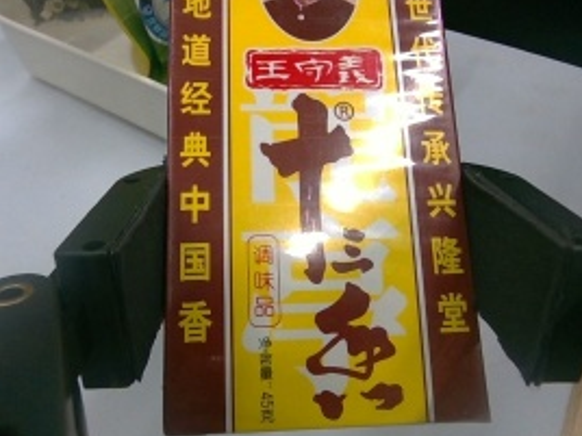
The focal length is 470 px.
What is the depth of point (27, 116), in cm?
30.1
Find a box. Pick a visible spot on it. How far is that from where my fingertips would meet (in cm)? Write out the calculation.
Where the fingertips would meet: at (305, 201), depth ~ 10.8 cm
Box: at (320, 326), depth ~ 7.8 cm
Ahead = object depth - fingertip depth = 7.8 - 10.8 = -3.0 cm
Right of the fingertips ~ 0.1 cm
Down from the fingertips ~ 2.2 cm
Total distance = sqrt(ahead**2 + right**2 + down**2) = sqrt((-3.0)**2 + 0.1**2 + 2.2**2) = 3.7 cm
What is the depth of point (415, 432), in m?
0.177
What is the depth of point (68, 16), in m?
0.300
